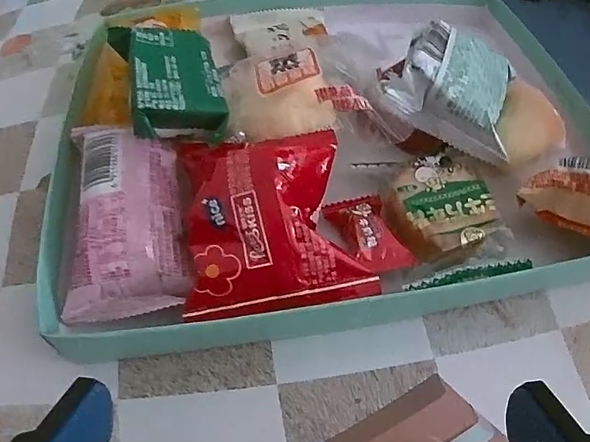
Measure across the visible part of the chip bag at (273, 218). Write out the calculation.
Real span ≈ 6.5 cm
Edges: (266, 141), (283, 308)
Apparent span = √((283 - 266)² + (308 - 141)²) = 168 px
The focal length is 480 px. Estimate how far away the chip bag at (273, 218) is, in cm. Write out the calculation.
Depth = focal length × real span / apparent span = 480 × 6.5 / 168 = 18.6 cm
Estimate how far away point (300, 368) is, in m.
0.190
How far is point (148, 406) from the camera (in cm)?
17.8
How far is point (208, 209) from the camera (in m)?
0.175
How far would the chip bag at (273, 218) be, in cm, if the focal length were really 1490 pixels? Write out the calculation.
Depth = focal length × real span / apparent span = 1490 × 6.5 / 168 = 57.6 cm
